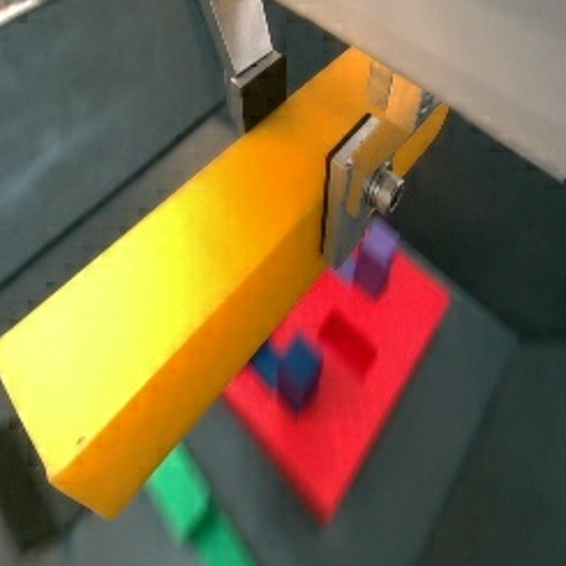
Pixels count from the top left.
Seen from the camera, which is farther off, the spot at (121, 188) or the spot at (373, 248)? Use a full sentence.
Of the two, the spot at (121, 188) and the spot at (373, 248), the farther is the spot at (121, 188).
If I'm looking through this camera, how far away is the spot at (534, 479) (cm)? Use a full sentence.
Along the camera's viewing axis, the spot at (534, 479) is 33 cm out.
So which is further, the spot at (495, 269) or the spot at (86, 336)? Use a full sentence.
In this photo, of the spot at (495, 269) and the spot at (86, 336), the more distant one is the spot at (495, 269).
